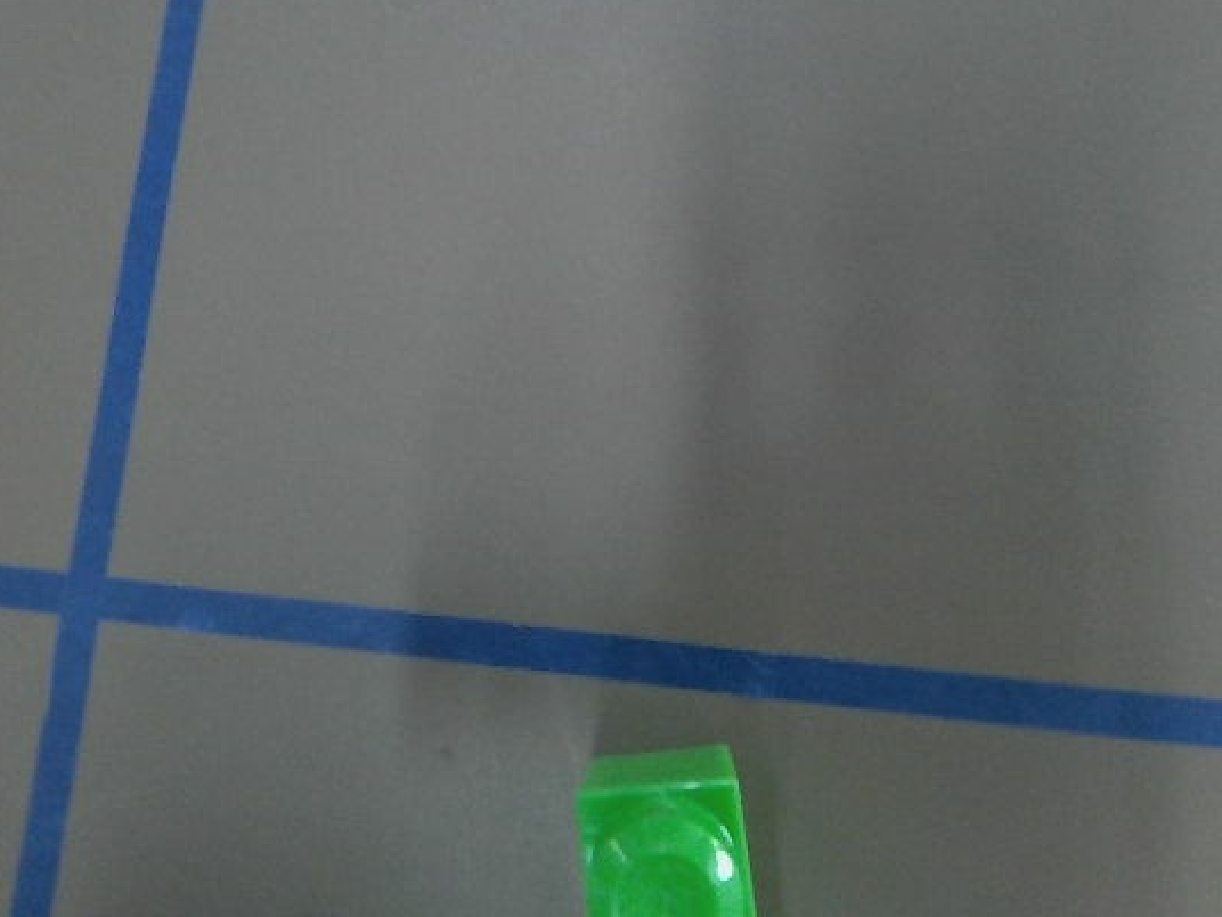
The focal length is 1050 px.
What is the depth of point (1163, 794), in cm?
22.7
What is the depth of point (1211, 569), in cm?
23.5
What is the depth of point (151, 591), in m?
0.25
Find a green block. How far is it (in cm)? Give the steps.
Location: (664, 856)
Edge pixels: (581, 847), (744, 829)
Size in pixels = √((744 - 581)² + (847 - 829)²) = 164 px
True size ≈ 3.1 cm
Distance = focal length · true size / size in pixels = 1050 · 3.1 / 164 = 19.8 cm
